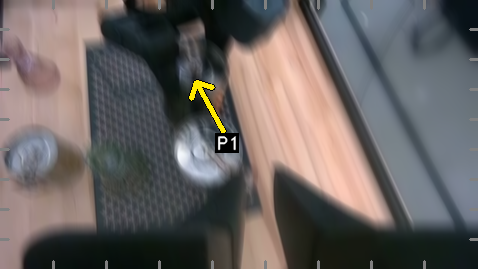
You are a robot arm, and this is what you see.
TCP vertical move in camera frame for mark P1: up
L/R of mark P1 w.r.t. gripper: left
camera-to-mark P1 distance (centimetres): 26.9
